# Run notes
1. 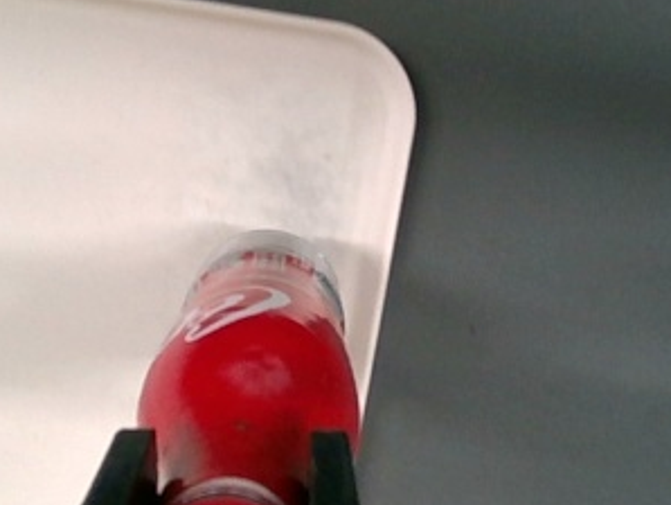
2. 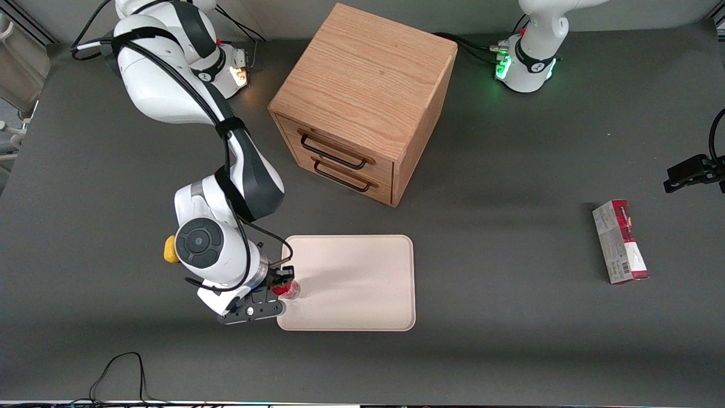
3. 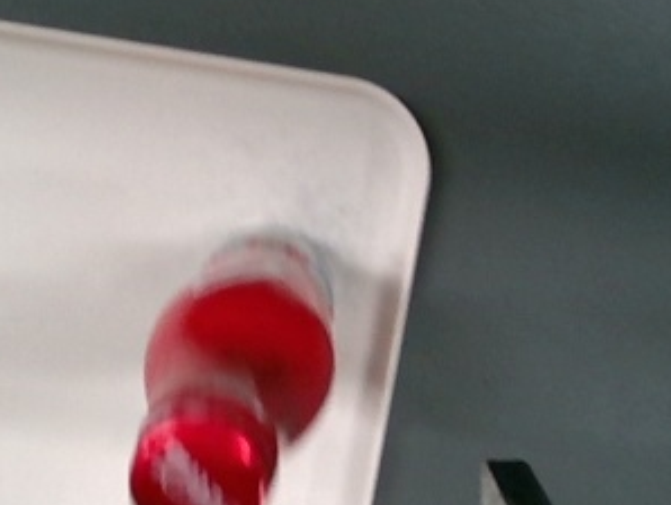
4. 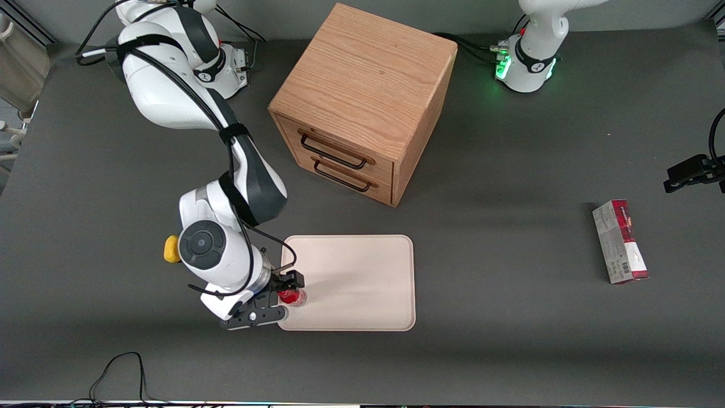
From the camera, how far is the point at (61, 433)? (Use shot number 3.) 0.352 m
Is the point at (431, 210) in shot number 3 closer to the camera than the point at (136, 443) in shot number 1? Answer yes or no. no
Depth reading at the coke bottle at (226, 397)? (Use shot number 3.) 0.177 m
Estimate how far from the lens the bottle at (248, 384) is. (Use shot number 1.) 0.174 m
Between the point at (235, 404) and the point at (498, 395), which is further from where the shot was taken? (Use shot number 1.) the point at (498, 395)
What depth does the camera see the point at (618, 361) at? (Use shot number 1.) 0.360 m
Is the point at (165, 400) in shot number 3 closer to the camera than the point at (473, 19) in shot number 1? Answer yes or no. yes
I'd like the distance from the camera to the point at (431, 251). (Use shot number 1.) 0.349 m
